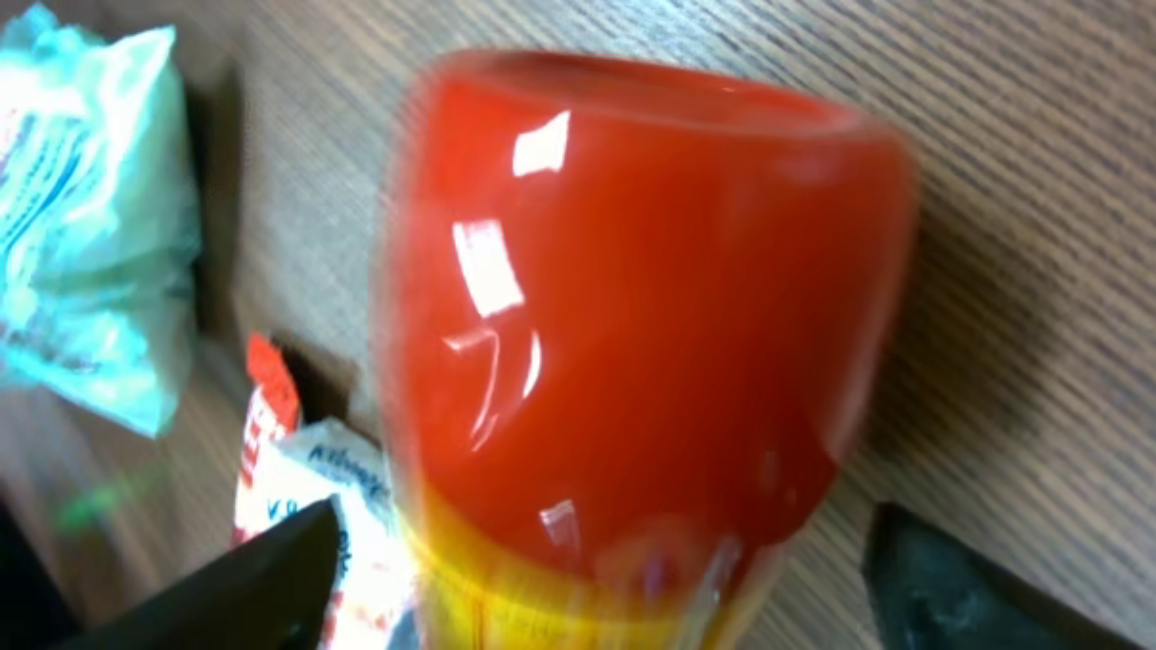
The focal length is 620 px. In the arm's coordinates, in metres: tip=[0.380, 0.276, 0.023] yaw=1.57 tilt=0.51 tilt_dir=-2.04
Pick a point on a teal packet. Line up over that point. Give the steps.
Teal packet: pixel (100, 201)
Spot straight below the gripper: (605, 531)
Gap right in the picture ≈ -0.157 m
Gap up in the picture ≈ 0.046 m
Picture right, in the arm's axes = (cos(yaw), sin(yaw)) = (cos(1.57), sin(1.57)) = (0.001, 1.000)
Picture up, in the arm's axes = (-sin(yaw), cos(yaw)) = (-1.000, 0.001)
Move = gap right * picture right + gap up * picture up = -0.157 * (0.001, 1.000) + 0.046 * (-1.000, 0.001) = (-0.046, -0.157) m
Goal = tip + move = (0.380, 0.276) + (-0.046, -0.157) = (0.334, 0.119) m
Length of the move = sqrt((-0.046)^2 + (-0.157)^2) = 0.164 m
Already lined up (within 0.02 m)? 0.164 >= 0.02, so no
